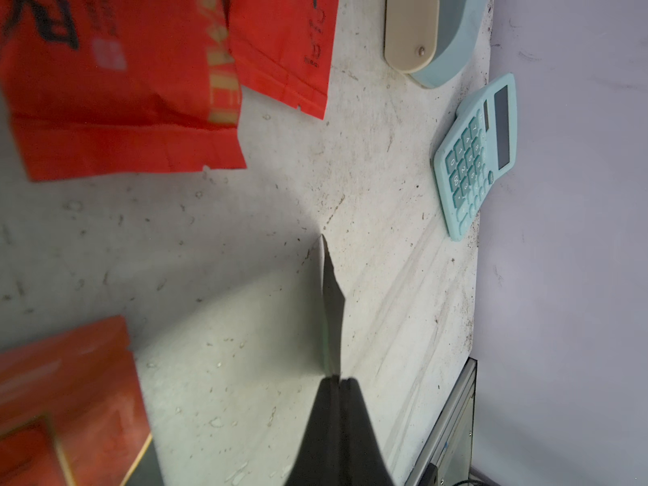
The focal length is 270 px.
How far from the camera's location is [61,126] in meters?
0.067

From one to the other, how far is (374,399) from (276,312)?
0.142 metres

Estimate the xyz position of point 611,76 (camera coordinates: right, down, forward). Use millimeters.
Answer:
(340, -184, 296)

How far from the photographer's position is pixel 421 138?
0.234 metres

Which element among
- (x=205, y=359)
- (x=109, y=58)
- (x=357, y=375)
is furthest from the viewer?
(x=357, y=375)

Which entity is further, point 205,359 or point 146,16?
point 205,359

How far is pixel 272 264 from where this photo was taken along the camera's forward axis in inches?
5.32

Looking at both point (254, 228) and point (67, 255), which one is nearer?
point (67, 255)

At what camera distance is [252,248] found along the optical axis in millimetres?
126

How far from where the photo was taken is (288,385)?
154mm

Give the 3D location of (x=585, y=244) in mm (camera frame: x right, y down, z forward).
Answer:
(364, 2, 354)

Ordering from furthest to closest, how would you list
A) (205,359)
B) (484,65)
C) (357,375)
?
1. (484,65)
2. (357,375)
3. (205,359)

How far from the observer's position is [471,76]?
1.012ft

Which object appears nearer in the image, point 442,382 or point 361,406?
point 361,406

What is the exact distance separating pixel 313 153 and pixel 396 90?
97mm

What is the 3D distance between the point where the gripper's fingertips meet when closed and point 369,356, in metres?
0.127

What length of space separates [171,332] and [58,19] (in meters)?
0.088

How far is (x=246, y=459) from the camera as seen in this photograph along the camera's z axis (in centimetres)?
13.9

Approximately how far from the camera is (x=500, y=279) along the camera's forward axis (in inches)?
17.39

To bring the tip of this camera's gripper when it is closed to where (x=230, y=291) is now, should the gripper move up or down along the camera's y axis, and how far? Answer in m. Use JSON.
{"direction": "up", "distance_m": 0.030}

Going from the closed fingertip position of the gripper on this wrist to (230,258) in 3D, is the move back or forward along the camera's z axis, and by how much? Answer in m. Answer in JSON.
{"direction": "forward", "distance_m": 0.024}

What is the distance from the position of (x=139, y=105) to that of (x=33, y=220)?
0.040 m

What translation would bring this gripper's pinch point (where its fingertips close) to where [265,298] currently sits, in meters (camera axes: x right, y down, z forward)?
(-0.035, -0.024, 0.039)

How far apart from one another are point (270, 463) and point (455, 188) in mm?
262

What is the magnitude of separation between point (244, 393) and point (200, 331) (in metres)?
0.041

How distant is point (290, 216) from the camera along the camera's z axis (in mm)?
139

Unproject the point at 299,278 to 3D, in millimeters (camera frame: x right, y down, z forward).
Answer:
(-13, 18, 149)
